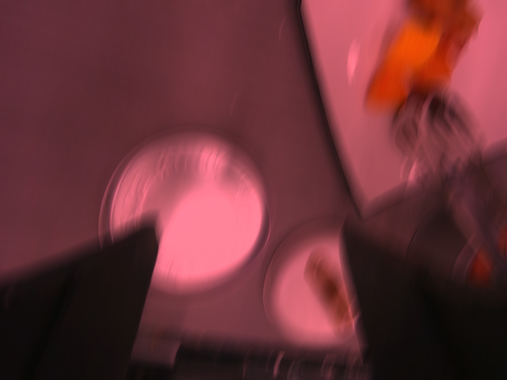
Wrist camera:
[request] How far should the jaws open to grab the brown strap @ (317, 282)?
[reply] 0.018m
